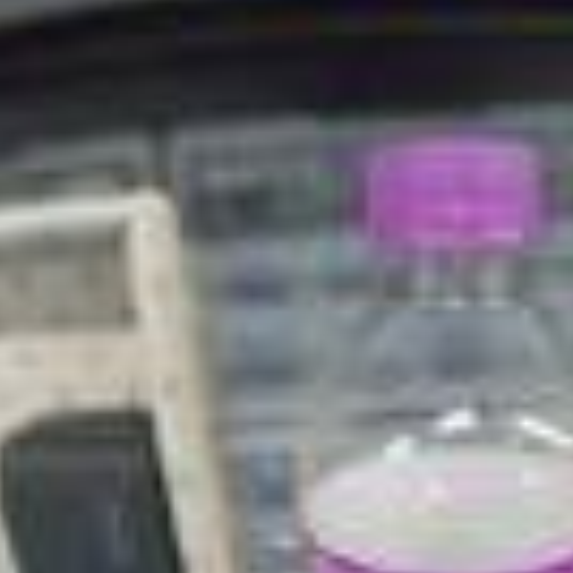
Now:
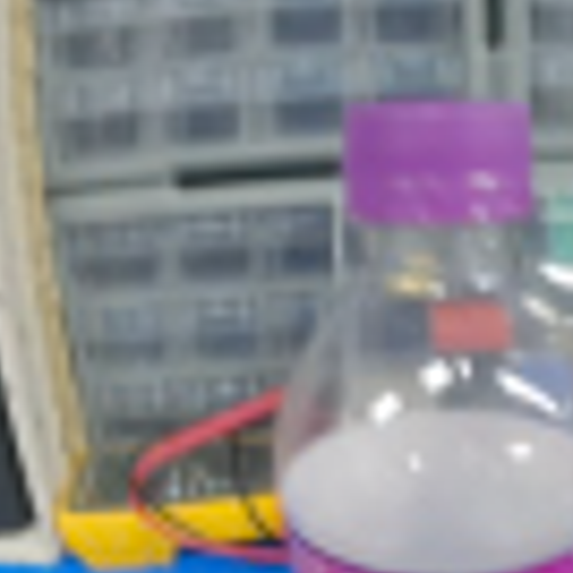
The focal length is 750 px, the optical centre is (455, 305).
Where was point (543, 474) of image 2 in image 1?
moved
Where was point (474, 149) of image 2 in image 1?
moved
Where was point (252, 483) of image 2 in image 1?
out of view
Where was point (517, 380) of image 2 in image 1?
moved
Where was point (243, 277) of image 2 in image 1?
hidden
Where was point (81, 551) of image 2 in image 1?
out of view
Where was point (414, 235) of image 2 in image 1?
moved
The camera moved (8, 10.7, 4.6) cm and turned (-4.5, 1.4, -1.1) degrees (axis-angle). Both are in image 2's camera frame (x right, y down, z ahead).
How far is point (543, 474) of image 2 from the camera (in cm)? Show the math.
Same point in image 1: it moved, so can't triangulate
Depth ≈ 10.2 cm
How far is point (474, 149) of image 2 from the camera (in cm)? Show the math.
Same point in image 1: it moved, so can't triangulate
Depth ≈ 10.3 cm
